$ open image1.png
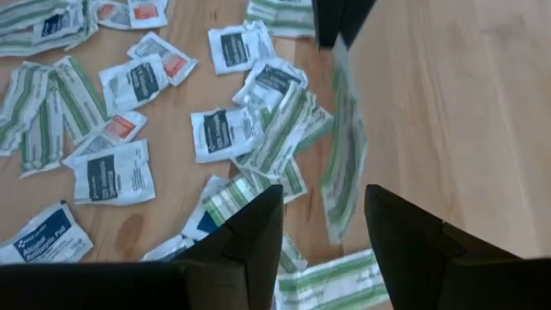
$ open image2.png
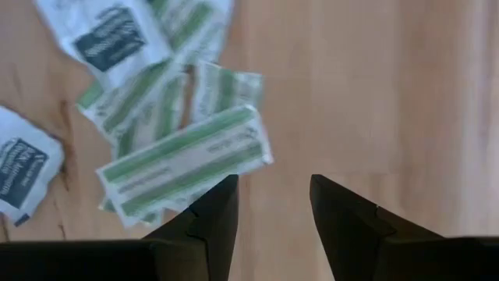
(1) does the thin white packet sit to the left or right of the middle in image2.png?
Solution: left
